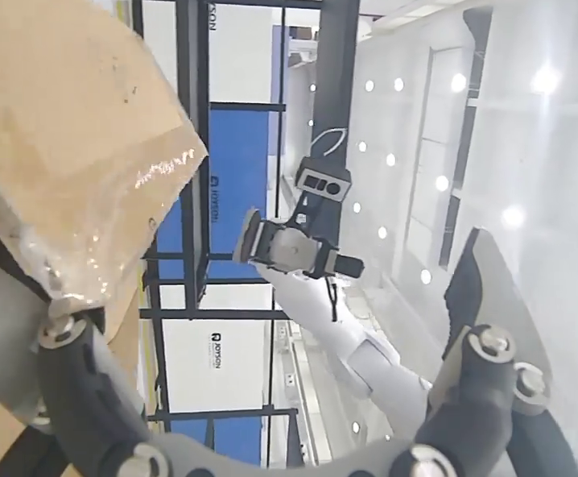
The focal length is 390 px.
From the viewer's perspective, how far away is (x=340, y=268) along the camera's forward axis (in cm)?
42.7

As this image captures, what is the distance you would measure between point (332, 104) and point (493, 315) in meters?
0.858

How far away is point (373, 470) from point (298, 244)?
0.392 m

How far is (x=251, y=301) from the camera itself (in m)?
3.507

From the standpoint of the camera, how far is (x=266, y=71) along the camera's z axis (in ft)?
9.339

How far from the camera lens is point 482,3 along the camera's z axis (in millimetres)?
3967

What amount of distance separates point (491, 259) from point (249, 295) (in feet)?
11.249

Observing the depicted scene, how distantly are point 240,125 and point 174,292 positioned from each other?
4.939 ft

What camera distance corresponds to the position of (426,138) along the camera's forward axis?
4.947 m

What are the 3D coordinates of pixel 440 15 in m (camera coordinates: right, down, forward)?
(1.877, -2.741, 4.551)

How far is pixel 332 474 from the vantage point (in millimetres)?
63

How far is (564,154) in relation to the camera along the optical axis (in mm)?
3162

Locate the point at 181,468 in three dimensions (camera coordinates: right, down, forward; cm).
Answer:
(-1.7, 3.7, 6.3)

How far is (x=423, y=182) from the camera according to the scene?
16.606ft

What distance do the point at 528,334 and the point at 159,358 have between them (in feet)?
12.841

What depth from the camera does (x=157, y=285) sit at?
330.3 cm

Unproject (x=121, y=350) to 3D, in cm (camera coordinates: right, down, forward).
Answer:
(-13.8, 9.2, 31.6)

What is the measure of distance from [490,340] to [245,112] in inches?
120.46
